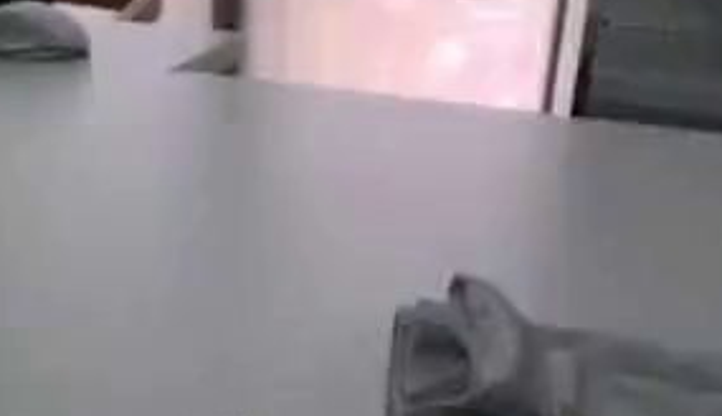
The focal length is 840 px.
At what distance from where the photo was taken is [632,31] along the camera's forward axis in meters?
1.420

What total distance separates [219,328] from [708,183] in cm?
33.1

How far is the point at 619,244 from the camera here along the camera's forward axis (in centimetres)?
39.2

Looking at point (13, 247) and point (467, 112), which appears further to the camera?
point (467, 112)

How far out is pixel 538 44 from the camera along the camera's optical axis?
1697 mm

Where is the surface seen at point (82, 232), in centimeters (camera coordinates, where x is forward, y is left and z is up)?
(36.3, 12.1, -1.1)

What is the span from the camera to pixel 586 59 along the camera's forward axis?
1.031 m

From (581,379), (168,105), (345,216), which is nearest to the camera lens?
(581,379)

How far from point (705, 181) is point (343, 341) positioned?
0.985ft

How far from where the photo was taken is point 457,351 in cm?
27.1

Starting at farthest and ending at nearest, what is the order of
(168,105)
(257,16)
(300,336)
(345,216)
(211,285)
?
(257,16) > (168,105) > (345,216) > (211,285) > (300,336)

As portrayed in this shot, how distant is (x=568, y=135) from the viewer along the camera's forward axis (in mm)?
573

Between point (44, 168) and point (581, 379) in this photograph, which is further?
point (44, 168)

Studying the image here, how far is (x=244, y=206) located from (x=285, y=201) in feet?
0.068

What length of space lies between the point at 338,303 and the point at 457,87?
1.496m

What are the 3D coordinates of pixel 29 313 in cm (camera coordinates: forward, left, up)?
(29.2, 11.7, -3.7)

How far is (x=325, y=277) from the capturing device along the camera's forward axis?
33.6cm

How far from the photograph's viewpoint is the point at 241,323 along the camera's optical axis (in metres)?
0.297

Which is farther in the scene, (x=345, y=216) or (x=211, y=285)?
(x=345, y=216)

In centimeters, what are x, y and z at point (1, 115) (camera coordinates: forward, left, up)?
(52.6, 22.6, 5.8)

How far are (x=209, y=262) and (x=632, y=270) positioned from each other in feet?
0.596

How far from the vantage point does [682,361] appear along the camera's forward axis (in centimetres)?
27.0
